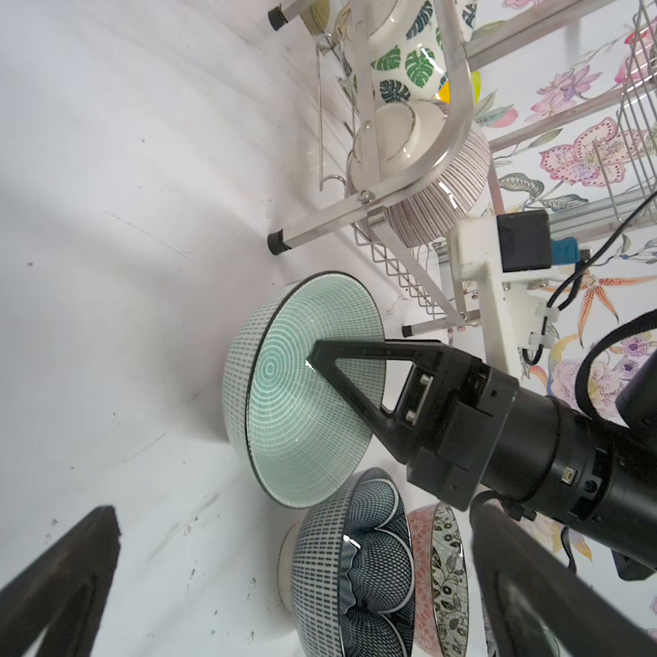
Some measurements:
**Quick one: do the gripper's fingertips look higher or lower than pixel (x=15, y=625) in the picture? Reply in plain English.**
The gripper's fingertips are higher in the picture.

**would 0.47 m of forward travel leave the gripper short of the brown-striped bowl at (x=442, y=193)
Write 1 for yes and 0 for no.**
0

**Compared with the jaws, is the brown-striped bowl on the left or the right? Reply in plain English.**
Pretty sure it's right.

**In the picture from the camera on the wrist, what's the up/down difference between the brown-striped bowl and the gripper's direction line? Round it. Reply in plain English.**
Target offset 0.05 m up.

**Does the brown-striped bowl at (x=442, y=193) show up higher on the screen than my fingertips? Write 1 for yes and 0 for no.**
1.

